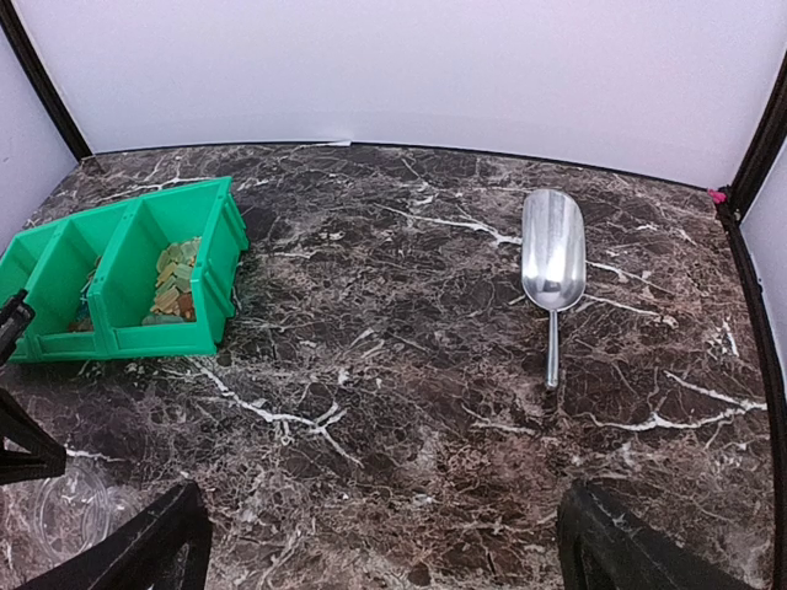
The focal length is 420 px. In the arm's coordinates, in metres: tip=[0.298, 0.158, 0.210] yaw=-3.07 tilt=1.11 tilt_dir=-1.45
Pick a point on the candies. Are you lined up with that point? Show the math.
Candies: pixel (172, 280)
Where the gripper would land, going straight down: (415, 552)
Gap right in the image ≈ -0.251 m
Gap up in the image ≈ 0.258 m
Image right, in the arm's axes = (cos(yaw), sin(yaw)) = (cos(-3.07), sin(-3.07)) = (-0.997, -0.072)
Image up, in the arm's axes = (-sin(yaw), cos(yaw)) = (0.072, -0.997)
Move = gap right * image right + gap up * image up = -0.251 * (-0.997, -0.072) + 0.258 * (0.072, -0.997) = (0.269, -0.239) m
Target = tip + move = (0.298, 0.158) + (0.269, -0.239) = (0.567, -0.081) m
Distance to move = sqrt(0.269^2 + (-0.239)^2) = 0.360 m
Lined up (within 0.02 m)? 0.360 >= 0.02, so no
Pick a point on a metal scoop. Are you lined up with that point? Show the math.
Metal scoop: pixel (553, 266)
Where the gripper would land, going straight down: (415, 552)
Gap right in the image ≈ 0.126 m
Gap up in the image ≈ 0.205 m
Image right, in the arm's axes = (cos(yaw), sin(yaw)) = (cos(-3.07), sin(-3.07)) = (-0.997, -0.072)
Image up, in the arm's axes = (-sin(yaw), cos(yaw)) = (0.072, -0.997)
Move = gap right * image right + gap up * image up = 0.126 * (-0.997, -0.072) + 0.205 * (0.072, -0.997) = (-0.111, -0.213) m
Target = tip + move = (0.298, 0.158) + (-0.111, -0.213) = (0.187, -0.055) m
Distance to move = sqrt((-0.111)^2 + (-0.213)^2) = 0.240 m
Lined up (within 0.02 m)? 0.240 >= 0.02, so no
